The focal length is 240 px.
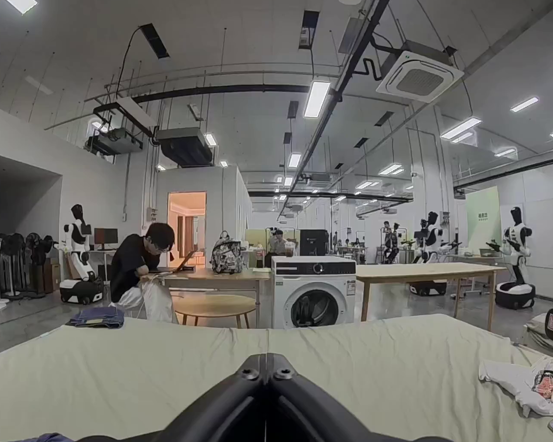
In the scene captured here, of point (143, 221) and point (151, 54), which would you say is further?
point (143, 221)

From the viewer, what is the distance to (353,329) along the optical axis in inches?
40.91

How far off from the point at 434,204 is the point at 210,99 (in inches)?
281.75

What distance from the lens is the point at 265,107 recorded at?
7312 mm

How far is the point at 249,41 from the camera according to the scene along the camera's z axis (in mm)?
4465

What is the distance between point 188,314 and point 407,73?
3.901 meters

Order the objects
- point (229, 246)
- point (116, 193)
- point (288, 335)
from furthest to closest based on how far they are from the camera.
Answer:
point (116, 193), point (229, 246), point (288, 335)

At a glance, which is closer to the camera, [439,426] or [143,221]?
[439,426]

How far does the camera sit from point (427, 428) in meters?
0.341

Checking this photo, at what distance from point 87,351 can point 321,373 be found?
821mm

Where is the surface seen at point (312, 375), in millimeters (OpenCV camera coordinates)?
(116, 464, 635)

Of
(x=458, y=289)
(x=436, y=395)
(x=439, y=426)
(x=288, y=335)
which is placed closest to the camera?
(x=439, y=426)

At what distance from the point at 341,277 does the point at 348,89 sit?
20.981 feet

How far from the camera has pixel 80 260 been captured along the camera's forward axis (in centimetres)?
292.1

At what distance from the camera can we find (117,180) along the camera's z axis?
566.9 cm

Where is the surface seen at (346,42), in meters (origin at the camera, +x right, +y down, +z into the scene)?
(1.585, -3.984, 4.412)

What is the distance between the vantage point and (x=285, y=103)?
7101mm

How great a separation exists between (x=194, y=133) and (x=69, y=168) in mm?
2913

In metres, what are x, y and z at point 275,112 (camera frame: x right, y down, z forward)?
(-0.010, -3.576, 7.594)

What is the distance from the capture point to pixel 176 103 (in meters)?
6.603

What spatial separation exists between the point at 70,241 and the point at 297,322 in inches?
137.88

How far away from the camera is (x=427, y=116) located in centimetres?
630.6
